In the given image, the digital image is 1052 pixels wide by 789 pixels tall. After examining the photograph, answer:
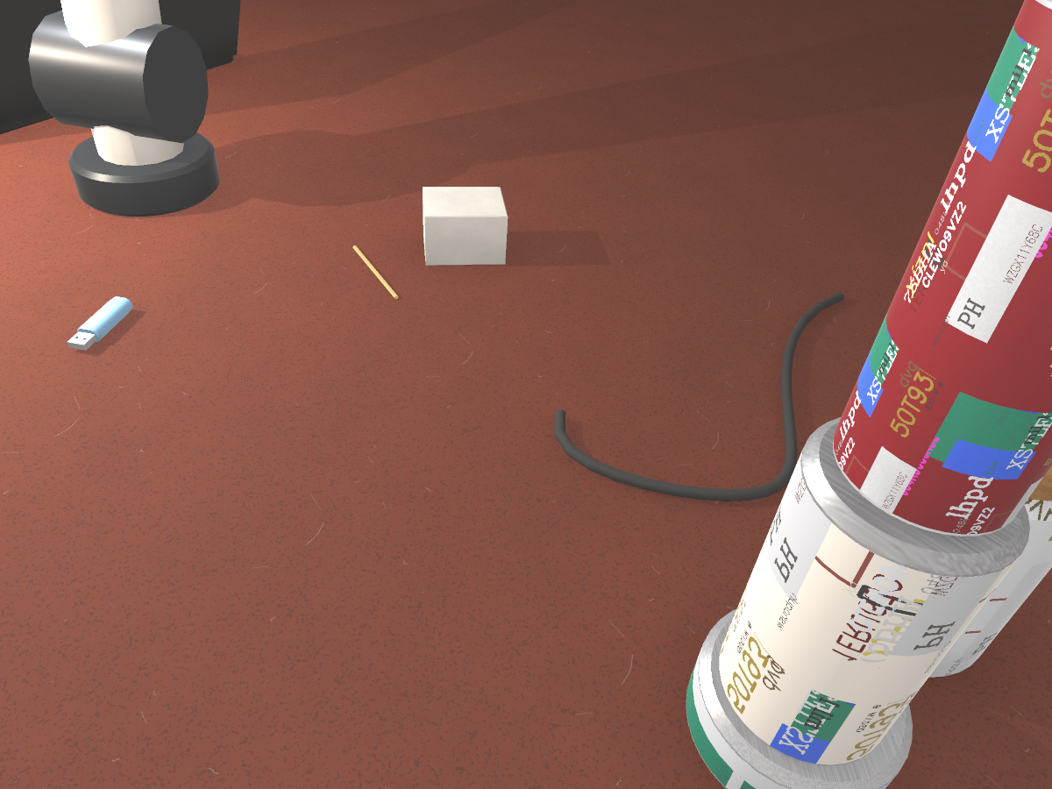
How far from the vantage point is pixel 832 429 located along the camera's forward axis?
249 millimetres

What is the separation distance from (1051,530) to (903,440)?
133mm

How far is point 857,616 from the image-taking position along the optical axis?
9.15 inches

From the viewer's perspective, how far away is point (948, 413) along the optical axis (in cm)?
19.2

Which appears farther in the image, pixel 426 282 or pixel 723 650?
pixel 426 282

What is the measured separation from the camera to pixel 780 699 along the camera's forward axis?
27.2 cm

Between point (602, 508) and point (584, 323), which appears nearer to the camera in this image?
point (602, 508)

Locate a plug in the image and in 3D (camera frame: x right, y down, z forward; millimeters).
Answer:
(101,323), at (-276, -46, 507)

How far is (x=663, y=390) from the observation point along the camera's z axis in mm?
508

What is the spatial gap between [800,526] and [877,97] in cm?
93.2

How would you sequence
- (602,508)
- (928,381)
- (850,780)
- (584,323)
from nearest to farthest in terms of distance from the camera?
1. (928,381)
2. (850,780)
3. (602,508)
4. (584,323)

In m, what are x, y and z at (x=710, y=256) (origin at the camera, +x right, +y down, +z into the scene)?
(0.154, -0.115, 0.648)

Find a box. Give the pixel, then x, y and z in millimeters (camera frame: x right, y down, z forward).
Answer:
(464, 225), at (-47, -128, 589)

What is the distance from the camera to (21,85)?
72.3 cm

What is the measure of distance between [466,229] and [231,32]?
51.9 centimetres

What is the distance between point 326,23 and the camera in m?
1.076

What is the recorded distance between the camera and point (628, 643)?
0.363 metres

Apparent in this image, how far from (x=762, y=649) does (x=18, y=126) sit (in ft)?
2.681

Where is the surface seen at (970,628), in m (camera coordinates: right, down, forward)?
(0.187, 0.099, 0.328)
